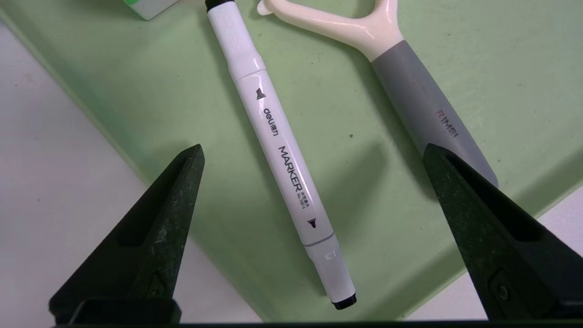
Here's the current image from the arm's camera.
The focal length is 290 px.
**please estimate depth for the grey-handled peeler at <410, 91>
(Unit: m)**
About 0.132 m from the camera.

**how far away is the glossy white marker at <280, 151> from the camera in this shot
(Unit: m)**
0.133 m or so.

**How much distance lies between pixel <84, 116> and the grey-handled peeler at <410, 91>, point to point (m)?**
Looks like 0.155 m.

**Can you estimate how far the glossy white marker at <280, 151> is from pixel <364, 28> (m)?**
My estimate is 0.068 m.

